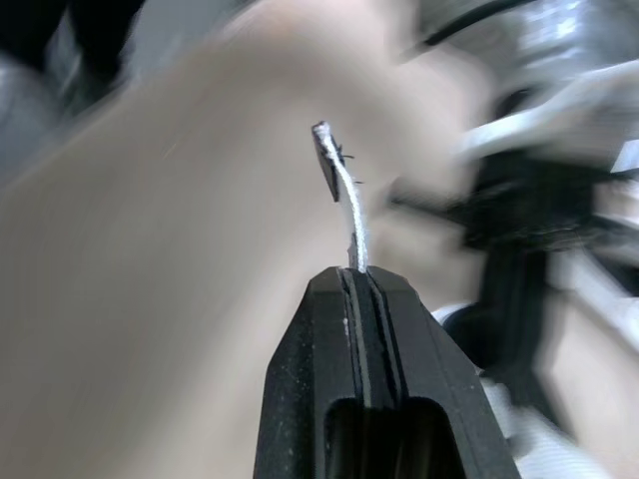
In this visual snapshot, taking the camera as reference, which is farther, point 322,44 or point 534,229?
point 322,44

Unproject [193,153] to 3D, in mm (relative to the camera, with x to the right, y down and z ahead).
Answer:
(-59, -41, 180)

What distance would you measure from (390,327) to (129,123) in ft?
0.514

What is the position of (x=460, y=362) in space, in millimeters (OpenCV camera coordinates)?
(23, 20, 64)

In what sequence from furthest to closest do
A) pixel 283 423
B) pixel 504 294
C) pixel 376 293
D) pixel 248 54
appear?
pixel 248 54 → pixel 504 294 → pixel 376 293 → pixel 283 423

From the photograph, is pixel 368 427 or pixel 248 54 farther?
pixel 248 54

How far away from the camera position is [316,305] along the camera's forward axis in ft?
0.234

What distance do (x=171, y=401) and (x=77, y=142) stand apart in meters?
0.106

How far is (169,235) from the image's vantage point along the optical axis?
151 millimetres

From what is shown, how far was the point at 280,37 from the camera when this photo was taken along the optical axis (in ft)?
0.875

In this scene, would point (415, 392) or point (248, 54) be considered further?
point (248, 54)

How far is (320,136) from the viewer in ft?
0.430

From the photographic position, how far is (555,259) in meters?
0.151

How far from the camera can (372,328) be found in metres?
0.068

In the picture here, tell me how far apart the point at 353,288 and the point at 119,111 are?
5.91 inches

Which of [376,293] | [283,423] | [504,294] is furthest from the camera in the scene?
[504,294]

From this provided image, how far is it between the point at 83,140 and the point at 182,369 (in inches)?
3.92

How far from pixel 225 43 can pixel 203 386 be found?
0.677 feet

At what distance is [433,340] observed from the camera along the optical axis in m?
0.066

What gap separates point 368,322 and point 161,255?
4.05 inches

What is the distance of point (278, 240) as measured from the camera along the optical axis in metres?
0.179

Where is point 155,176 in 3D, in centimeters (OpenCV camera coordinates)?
(-6.9, -2.8, 16.2)

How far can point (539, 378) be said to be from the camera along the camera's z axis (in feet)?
0.461
